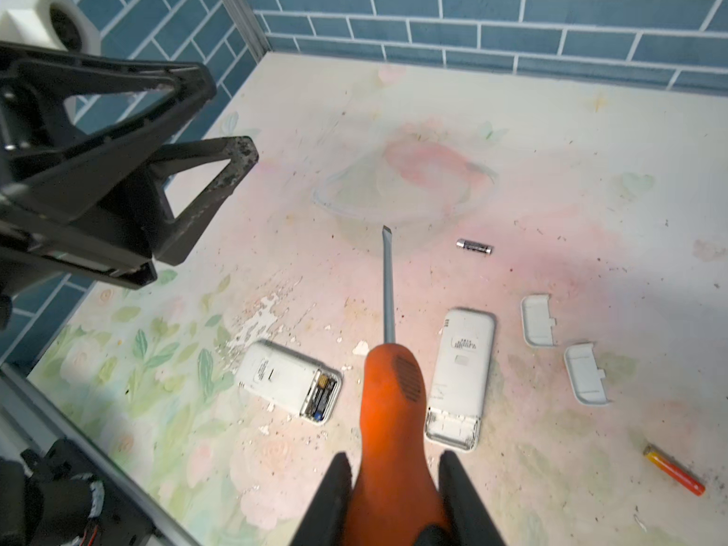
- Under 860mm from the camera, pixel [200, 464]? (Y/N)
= Y.
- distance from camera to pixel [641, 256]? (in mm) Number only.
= 328
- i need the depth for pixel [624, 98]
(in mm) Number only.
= 418
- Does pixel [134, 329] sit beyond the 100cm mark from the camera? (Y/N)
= N.
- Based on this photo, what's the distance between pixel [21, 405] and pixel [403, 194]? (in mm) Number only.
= 636
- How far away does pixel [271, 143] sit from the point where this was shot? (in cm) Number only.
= 59.5
